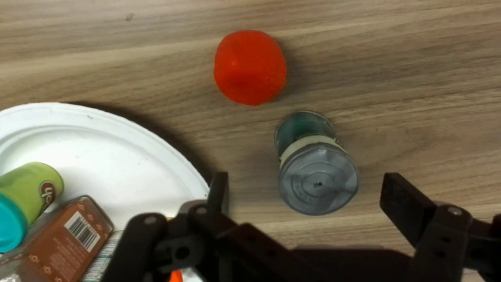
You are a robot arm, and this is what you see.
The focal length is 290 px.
Does the tin can at pixel 319,173 measure narrower than 0.02 m? (Y/N)

N

Against the tin can at pixel 319,173, is the white plate at pixel 119,165 nearer to or farther from the camera? Reply closer or farther.

farther

Which side of the image would the tin can at pixel 319,173 move toward on its way to the white plate at pixel 119,165, the left or the right?

left

